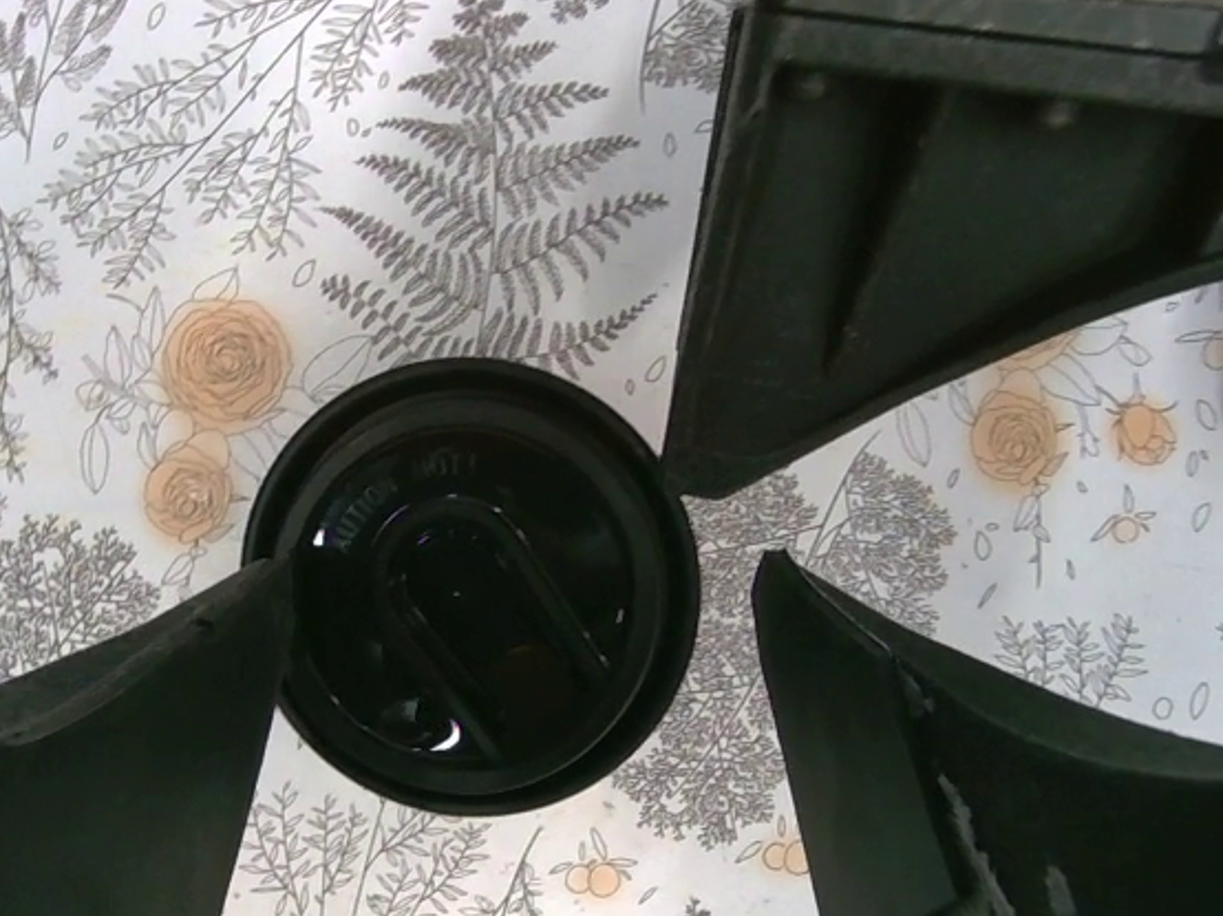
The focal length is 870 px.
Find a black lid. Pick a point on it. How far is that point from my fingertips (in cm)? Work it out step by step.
Where the fingertips would meet: pixel (522, 580), depth ~ 14.9 cm
Black lid: pixel (482, 535), depth ~ 15.3 cm
Ahead = object depth - fingertip depth = 15.3 - 14.9 = 0.4 cm
Right of the fingertips ~ -0.7 cm
Down from the fingertips ~ -0.7 cm
Straight-line distance = sqrt(ahead**2 + right**2 + down**2) = sqrt(0.4**2 + (-0.7)**2 + (-0.7)**2) = 1.1 cm
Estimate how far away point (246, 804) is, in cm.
12.8
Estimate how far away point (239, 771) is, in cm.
12.5
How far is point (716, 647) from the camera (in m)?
0.26
